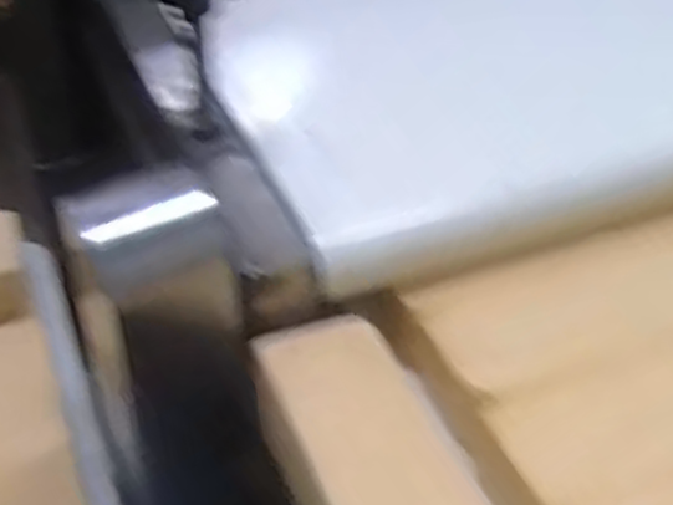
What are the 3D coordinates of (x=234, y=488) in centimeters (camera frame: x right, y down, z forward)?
(-7.4, 16.8, 67.7)

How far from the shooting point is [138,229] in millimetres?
534

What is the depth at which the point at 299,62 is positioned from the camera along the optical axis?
1033 mm

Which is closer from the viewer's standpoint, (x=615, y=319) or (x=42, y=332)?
(x=615, y=319)

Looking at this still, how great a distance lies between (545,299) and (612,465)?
0.11 meters

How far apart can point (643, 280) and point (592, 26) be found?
1.815ft

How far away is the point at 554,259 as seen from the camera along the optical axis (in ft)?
2.07

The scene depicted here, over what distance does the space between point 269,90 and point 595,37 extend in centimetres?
36.4

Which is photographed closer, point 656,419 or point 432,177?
point 656,419

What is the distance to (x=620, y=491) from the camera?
1.755ft

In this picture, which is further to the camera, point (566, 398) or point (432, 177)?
point (432, 177)

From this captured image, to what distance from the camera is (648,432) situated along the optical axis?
0.56m

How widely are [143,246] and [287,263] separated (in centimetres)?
8.5

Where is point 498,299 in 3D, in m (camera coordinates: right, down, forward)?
(0.097, 0.028, 0.612)

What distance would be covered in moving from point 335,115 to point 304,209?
0.394 feet

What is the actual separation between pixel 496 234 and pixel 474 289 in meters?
0.04

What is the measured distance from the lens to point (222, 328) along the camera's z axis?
0.58 m

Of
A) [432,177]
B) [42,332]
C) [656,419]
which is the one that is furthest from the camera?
[432,177]

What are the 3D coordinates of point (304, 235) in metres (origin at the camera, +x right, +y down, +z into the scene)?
(-0.021, -0.011, 0.583)

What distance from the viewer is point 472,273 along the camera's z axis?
623mm

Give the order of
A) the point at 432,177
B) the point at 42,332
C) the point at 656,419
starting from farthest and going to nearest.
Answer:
the point at 432,177
the point at 42,332
the point at 656,419

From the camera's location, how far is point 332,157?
1.11 meters

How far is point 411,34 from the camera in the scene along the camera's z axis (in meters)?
1.07
